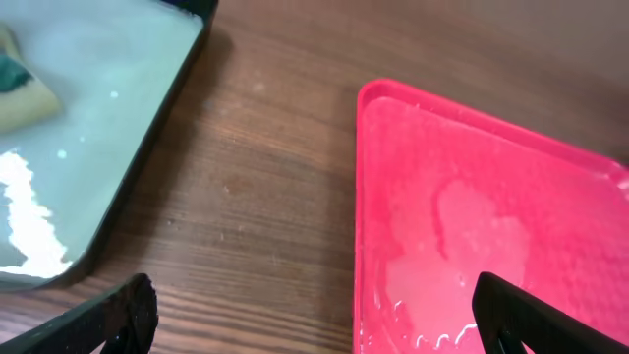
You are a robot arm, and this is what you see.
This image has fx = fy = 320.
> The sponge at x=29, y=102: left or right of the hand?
Left, no doubt.
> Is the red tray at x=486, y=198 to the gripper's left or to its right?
That's right.
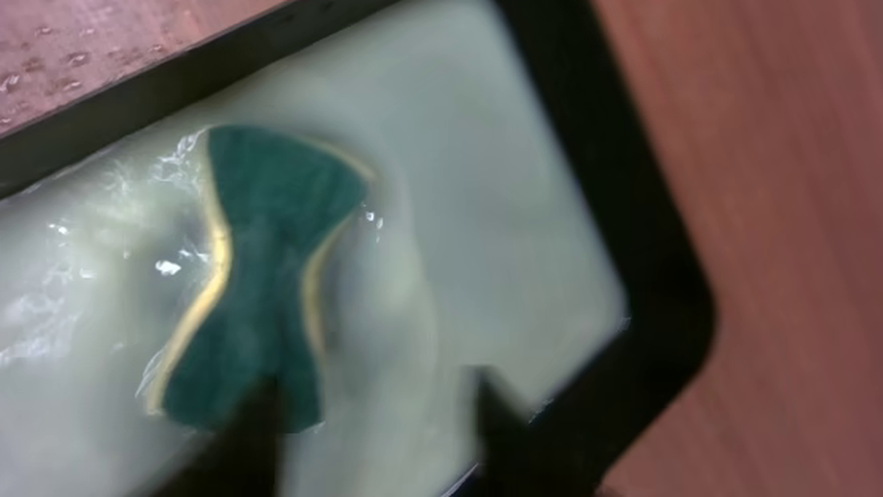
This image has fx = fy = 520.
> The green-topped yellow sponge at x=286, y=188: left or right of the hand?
Left, no doubt.
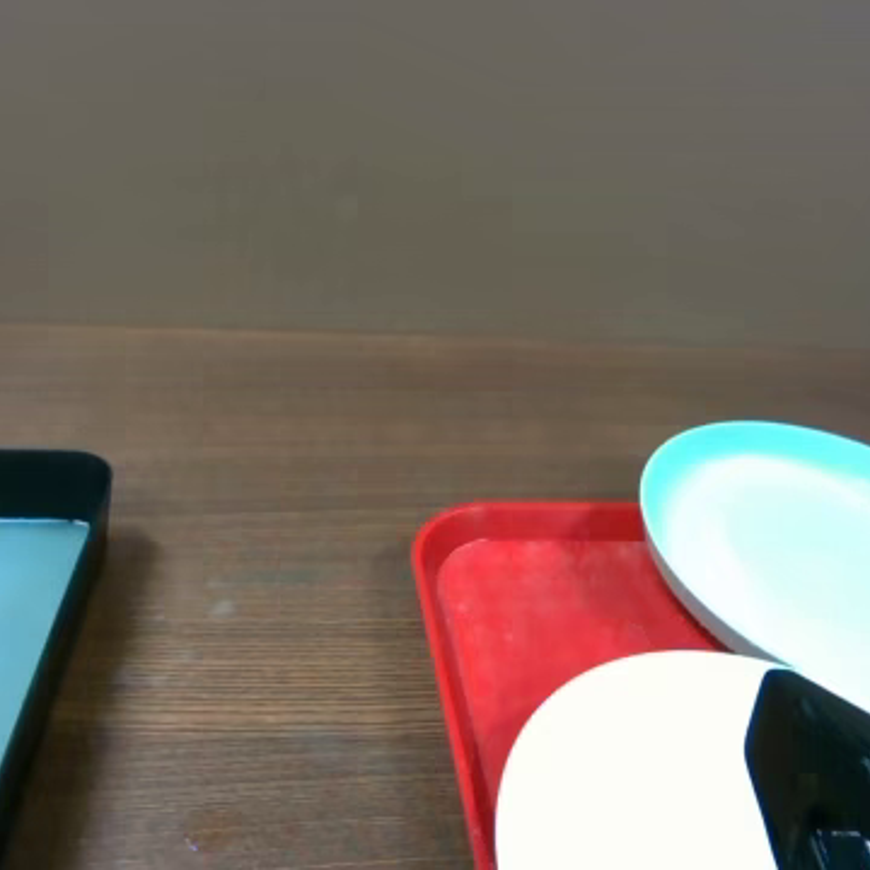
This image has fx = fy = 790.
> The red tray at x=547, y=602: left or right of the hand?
Right, no doubt.
